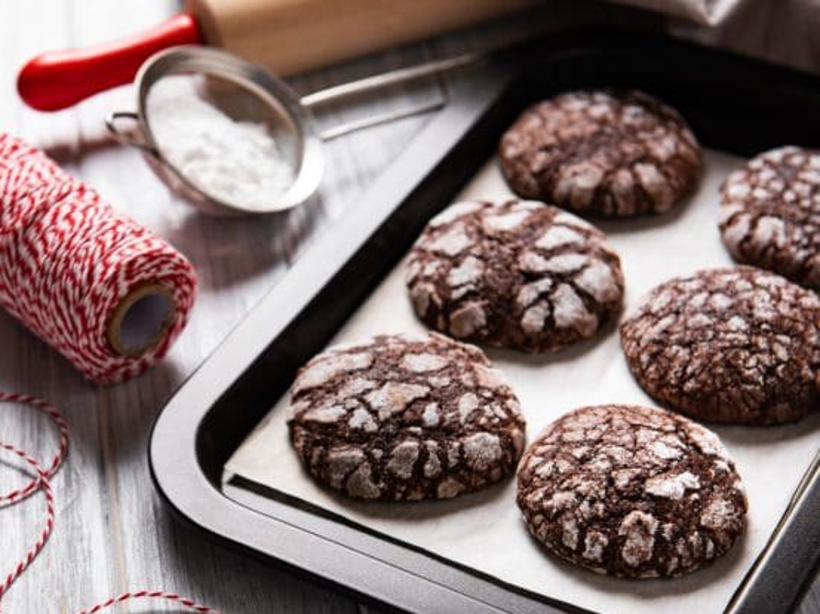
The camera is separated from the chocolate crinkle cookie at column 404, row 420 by 54.4 cm.
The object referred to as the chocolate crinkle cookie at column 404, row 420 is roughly 6.8 cm long.
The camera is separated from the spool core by 58.8 cm.
